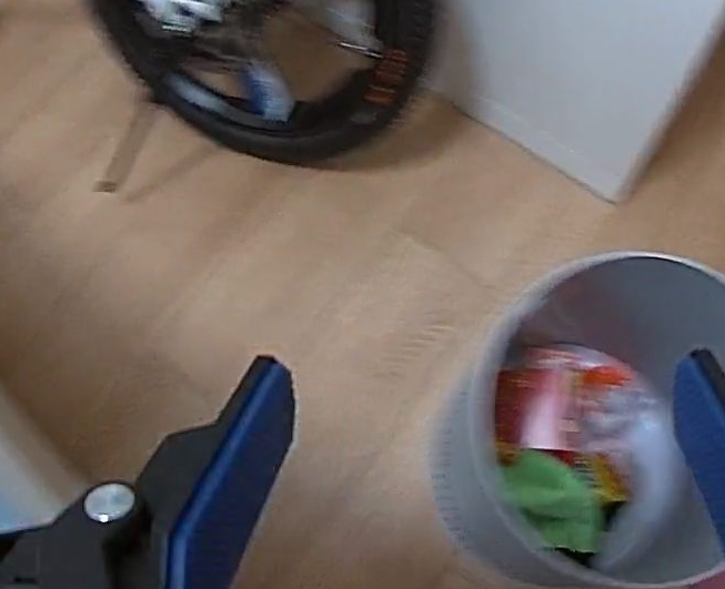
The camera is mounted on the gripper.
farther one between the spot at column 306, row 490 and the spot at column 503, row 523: The spot at column 306, row 490.
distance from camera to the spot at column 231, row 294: 73.1 centimetres.
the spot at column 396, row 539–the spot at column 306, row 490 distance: 9.8 centimetres.
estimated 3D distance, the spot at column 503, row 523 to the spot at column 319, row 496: 30.3 centimetres.
